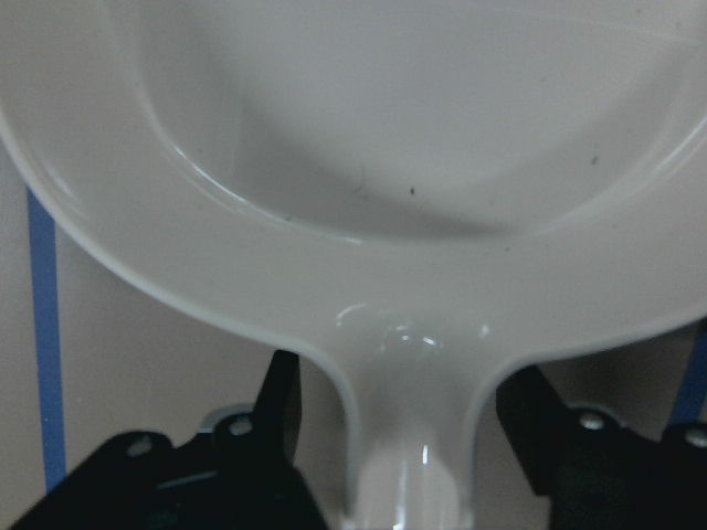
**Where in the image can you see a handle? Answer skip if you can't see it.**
(x=409, y=443)

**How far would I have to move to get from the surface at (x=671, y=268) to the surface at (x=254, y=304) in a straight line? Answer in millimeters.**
113 mm

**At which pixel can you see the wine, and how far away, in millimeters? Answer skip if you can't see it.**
skip

